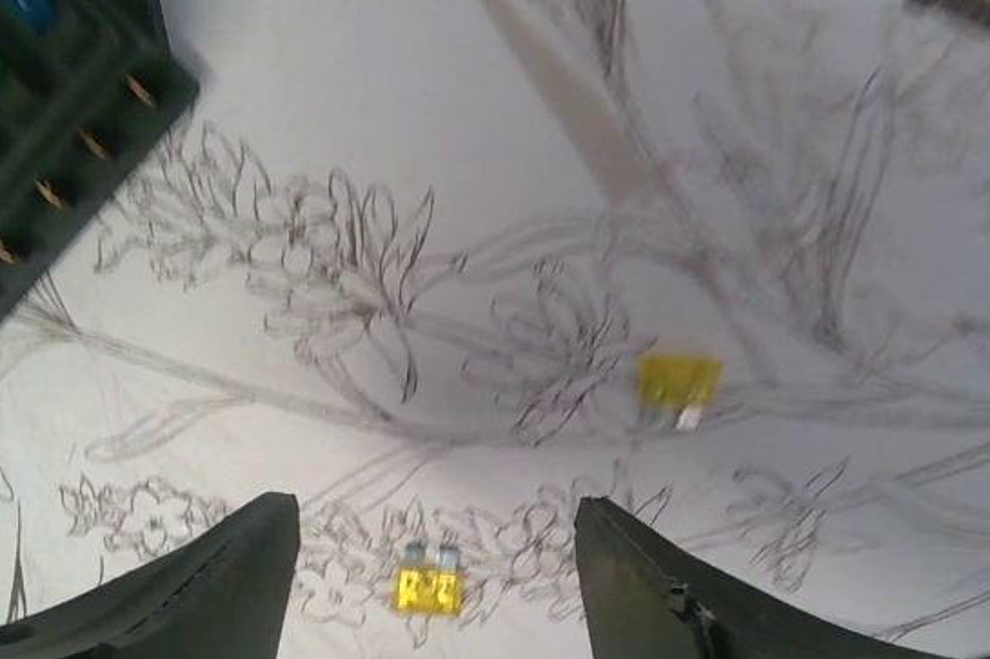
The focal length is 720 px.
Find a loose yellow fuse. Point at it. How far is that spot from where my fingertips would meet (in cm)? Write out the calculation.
Where the fingertips would meet: at (419, 511), depth: about 14.9 cm
Loose yellow fuse: at (427, 587), depth: about 19.6 cm
Forward = object depth - fingertip depth = 19.6 - 14.9 = 4.7 cm
Right of the fingertips: about 0.0 cm
Down from the fingertips: about 2.6 cm
Straight-line distance = sqrt(forward^2 + right^2 + down^2) = sqrt(4.7^2 + 0.0^2 + 2.6^2) = 5.4 cm
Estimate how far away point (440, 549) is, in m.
0.193
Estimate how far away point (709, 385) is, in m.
0.181
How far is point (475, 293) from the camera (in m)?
0.174
